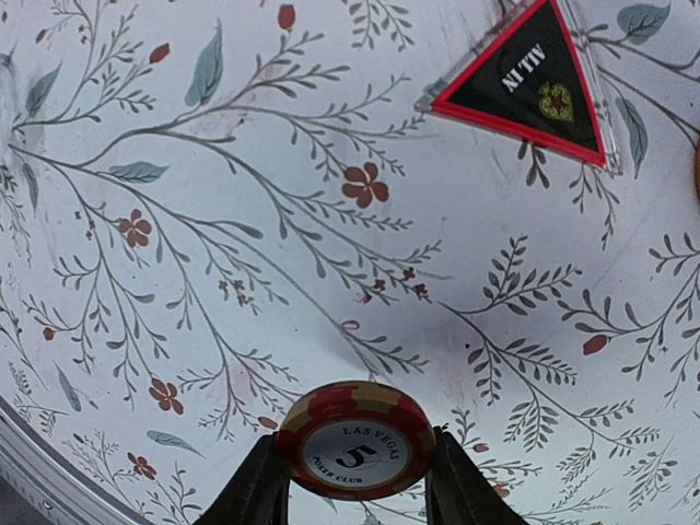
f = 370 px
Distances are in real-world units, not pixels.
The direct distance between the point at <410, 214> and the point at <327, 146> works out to 3.3 centimetres.
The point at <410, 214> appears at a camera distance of 11.4 centimetres.
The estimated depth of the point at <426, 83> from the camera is 10.4 centimetres.
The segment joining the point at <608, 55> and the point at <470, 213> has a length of 7.7 centimetres.
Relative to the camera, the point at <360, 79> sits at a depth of 10.6 centimetres.
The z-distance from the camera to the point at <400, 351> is 12.5 centimetres.
